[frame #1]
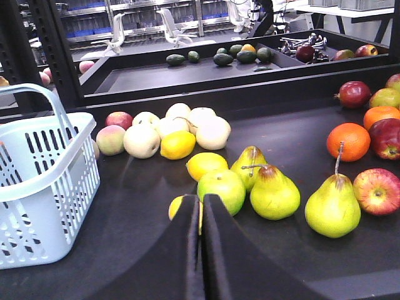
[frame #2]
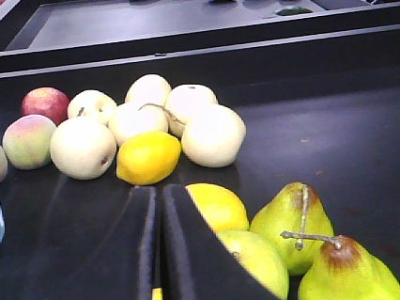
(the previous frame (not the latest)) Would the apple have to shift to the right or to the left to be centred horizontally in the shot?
Left.

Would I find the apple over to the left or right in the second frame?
Left.

